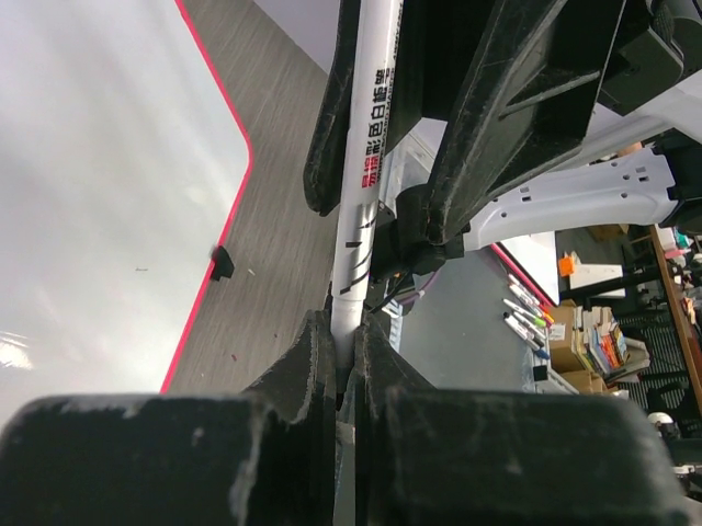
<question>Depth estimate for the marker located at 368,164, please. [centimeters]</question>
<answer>10.8 cm</answer>
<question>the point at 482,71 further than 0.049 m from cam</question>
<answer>Yes</answer>
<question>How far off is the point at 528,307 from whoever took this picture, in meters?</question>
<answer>0.884 m</answer>
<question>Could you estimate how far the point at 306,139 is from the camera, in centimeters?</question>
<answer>55.2 cm</answer>
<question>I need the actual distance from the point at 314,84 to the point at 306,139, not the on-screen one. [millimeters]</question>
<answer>103 mm</answer>
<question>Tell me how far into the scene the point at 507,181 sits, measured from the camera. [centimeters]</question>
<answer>13.1 cm</answer>
